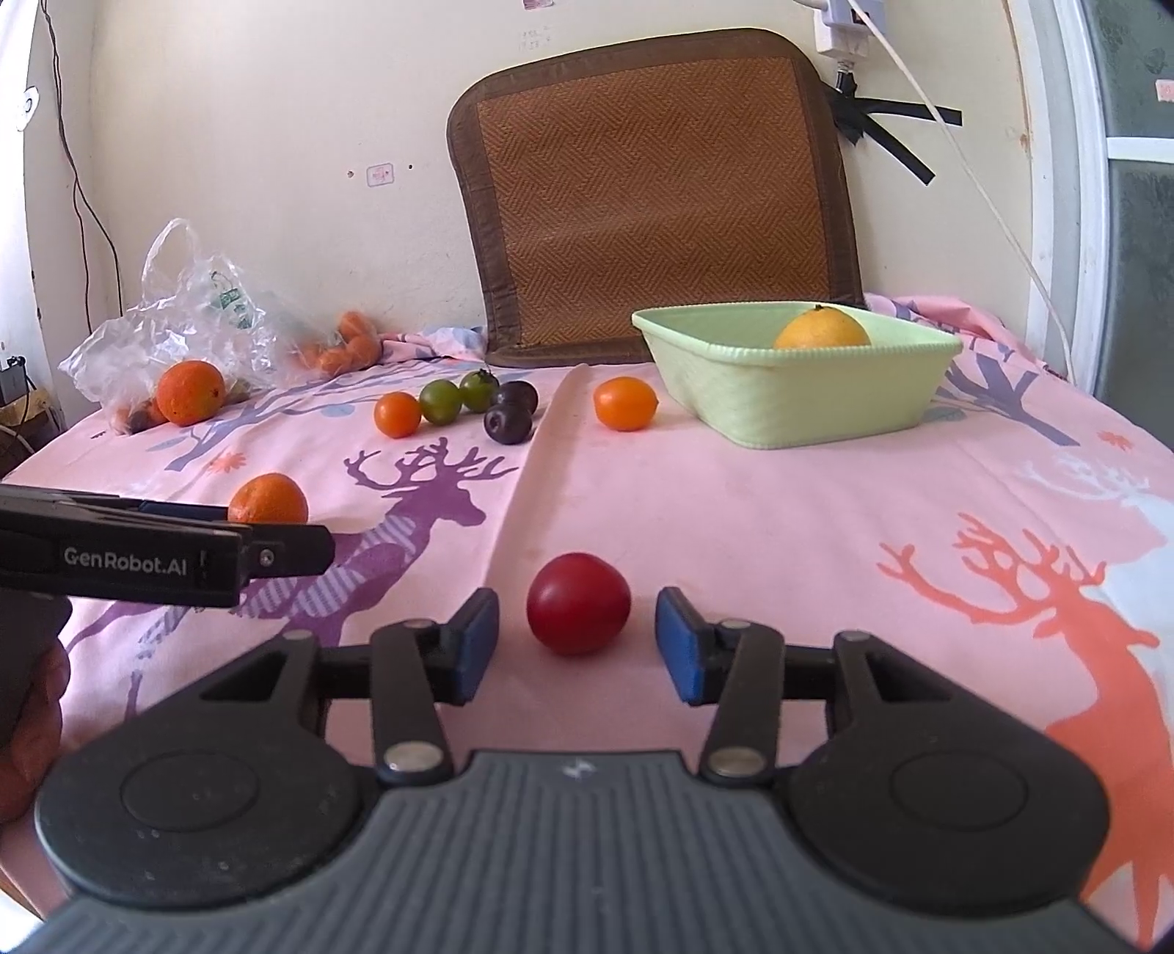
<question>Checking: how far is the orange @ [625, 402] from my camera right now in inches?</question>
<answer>11.8</answer>
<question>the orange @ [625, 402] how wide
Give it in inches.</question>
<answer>1.4</answer>
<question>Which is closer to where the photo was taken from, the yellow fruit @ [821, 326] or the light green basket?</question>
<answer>light green basket</answer>
